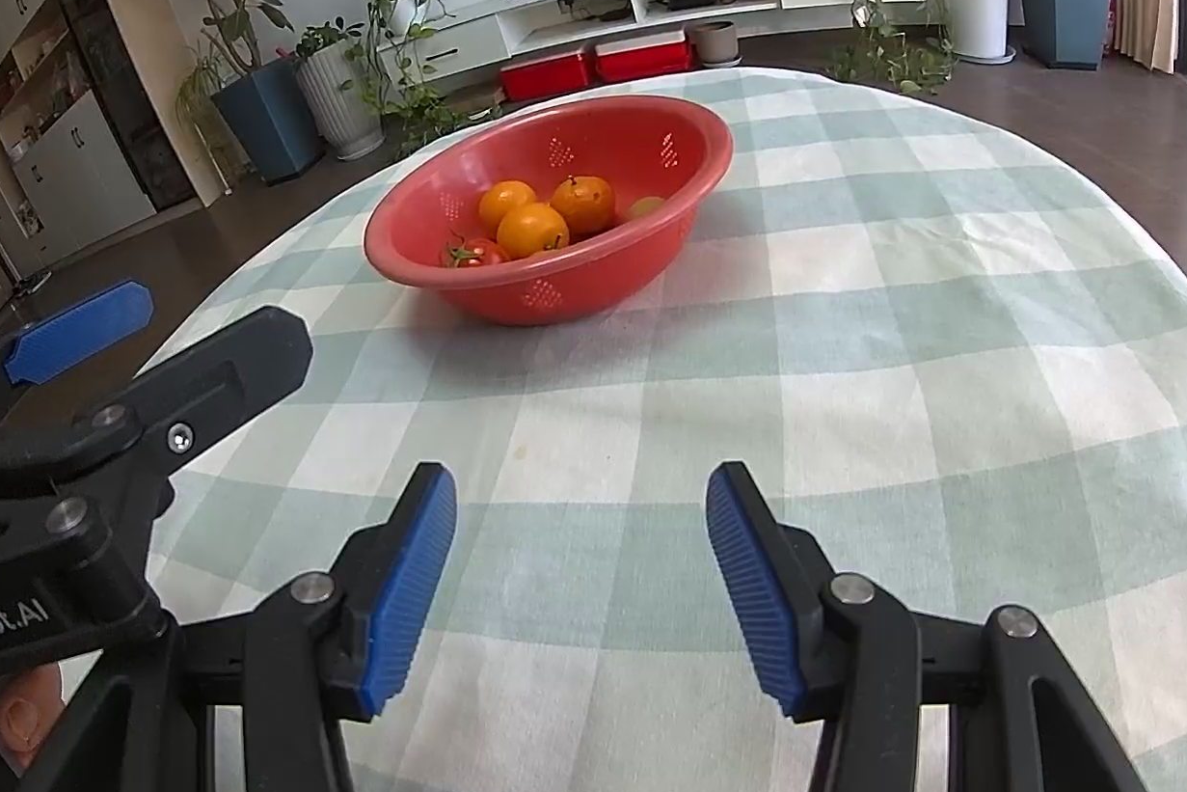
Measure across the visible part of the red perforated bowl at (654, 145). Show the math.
Actual size ≈ 16.5 cm
Edge pixels: (373, 265), (727, 166)
Size in the image = √((727 − 373)² + (265 − 166)²) = 368 px
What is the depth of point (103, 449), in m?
0.068
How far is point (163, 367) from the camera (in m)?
0.086
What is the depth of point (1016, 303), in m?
0.207
